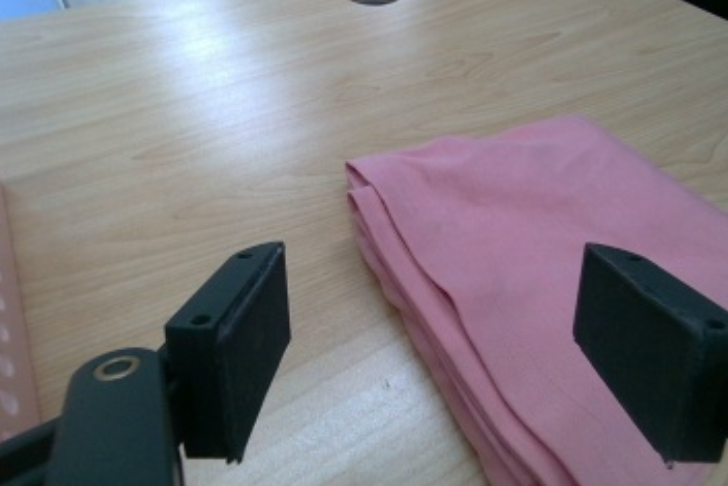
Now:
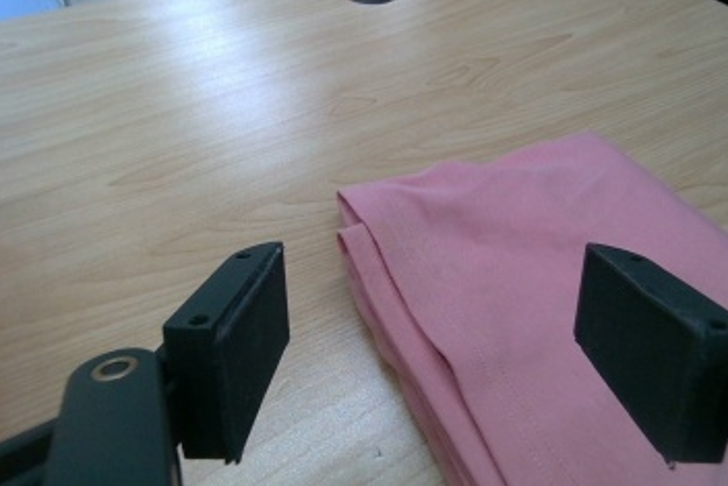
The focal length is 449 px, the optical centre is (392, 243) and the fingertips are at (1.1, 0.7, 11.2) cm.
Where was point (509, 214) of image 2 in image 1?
[503, 179]
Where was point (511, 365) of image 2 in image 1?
[506, 302]
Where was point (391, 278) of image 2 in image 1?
[398, 231]
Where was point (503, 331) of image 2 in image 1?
[498, 275]
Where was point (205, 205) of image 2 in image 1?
[223, 177]
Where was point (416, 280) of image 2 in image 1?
[420, 233]
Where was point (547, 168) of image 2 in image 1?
[537, 143]
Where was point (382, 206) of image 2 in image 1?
[388, 173]
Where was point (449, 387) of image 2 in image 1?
[451, 317]
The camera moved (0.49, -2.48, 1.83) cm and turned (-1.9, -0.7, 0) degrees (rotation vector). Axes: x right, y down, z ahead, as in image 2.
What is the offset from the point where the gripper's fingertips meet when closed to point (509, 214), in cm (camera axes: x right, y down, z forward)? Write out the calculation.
In image 1: (503, 179)
Lens distortion: small
Corrected for the turn = (503, 179) rotated by (1.9, 0.7, 0) degrees = (509, 164)
Disparity in y = 164 - 214 = -50 px
Pixels from centre = 164 - 243 = -79 px
Depth = (focal length · move down - pixels from centre · move ahead) / disparity = (449 · (-2.48) - (-79) · 1.83) / (-50) = (-1113.52 - (-144.57)) / (-50) = -968.95 / (-50) = 19.4 cm
Right of the camera = (x - centre x) · depth / focal length = (509 - 392) · 19.4 / 449 = 5.1 cm
Down from the camera = (y - centre y) · depth / focal length = (214 - 243) · 19.4 / 449 = -1.3 cm
Offset = (right, down, depth) - fingertips = (5.1, -1.3, 19.4) - (1.1, 0.7, 11.2) = (4.0, -2.0, 8.2) cm
Would closing now pinch that exact spot? no
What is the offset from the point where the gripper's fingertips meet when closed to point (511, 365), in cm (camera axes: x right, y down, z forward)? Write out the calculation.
In image 1: (506, 302)
Lens distortion: small
Corrected for the turn = (506, 302) rotated by (1.9, 0.7, 0) degrees = (511, 287)
Disparity in y = 287 - 365 = -78 px
Pixels from centre = 287 - 243 = 44 px
Depth = (focal length · move down - pixels from centre · move ahead) / disparity = (449 · (-2.48) - 44 · 1.83) / (-78) = (-1113.52 - 80.52) / (-78) = -1194.04 / (-78) = 15.3 cm
Right of the camera = (x - centre x) · depth / focal length = (511 - 392) · 15.3 / 449 = 4.1 cm
Down from the camera = (y - centre y) · depth / focal length = (365 - 243) · 15.3 / 449 = 4.2 cm
Offset = (right, down, depth) - fingertips = (4.1, 4.2, 15.3) - (1.1, 0.7, 11.2) = (3.0, 3.5, 4.1) cm
Would closing now pinch that exact spot? no
